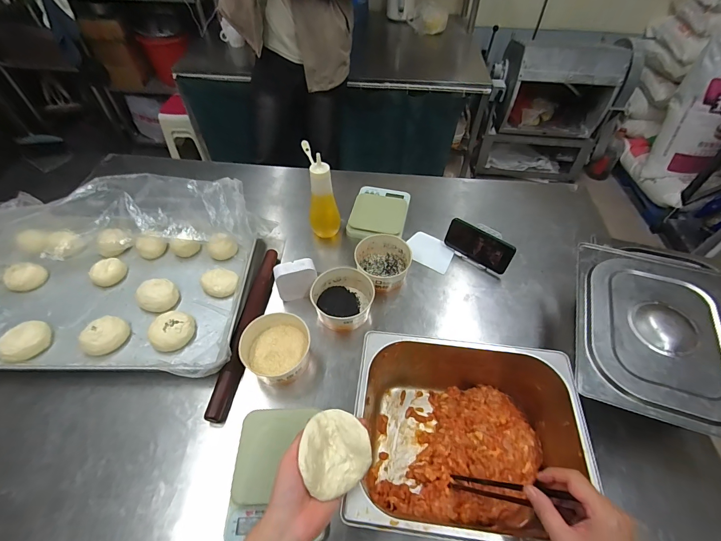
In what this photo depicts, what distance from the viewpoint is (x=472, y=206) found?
3.439 ft

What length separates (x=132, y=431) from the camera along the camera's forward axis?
62.5 centimetres

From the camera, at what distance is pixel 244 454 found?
1.868 feet

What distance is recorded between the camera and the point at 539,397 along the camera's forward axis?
565 mm

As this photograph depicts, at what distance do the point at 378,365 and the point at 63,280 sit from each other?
79.2 cm

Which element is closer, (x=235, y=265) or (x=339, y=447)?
(x=339, y=447)

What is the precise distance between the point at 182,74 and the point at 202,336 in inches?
65.67

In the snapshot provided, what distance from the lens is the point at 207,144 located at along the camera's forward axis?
6.690ft

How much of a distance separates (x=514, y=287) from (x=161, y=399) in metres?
0.793

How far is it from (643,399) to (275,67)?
67.98 inches

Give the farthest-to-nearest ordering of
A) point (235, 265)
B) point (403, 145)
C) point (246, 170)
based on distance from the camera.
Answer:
point (403, 145) → point (246, 170) → point (235, 265)

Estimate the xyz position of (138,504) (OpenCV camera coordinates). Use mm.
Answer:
(-350, 372, 555)

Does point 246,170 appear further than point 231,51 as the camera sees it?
No

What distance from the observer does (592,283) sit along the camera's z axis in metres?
0.635

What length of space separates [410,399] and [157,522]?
44.7 cm

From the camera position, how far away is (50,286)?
82.9 centimetres

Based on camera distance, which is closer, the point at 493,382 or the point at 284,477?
the point at 284,477

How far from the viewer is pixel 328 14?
54.81 inches

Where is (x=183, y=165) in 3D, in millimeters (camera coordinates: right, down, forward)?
(-565, -338, 1131)

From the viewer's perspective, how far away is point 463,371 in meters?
0.619

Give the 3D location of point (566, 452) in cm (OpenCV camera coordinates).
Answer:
(29.6, 26.1, 49.0)

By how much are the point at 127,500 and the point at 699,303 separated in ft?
3.376

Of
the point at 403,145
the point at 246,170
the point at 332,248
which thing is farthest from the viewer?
the point at 403,145
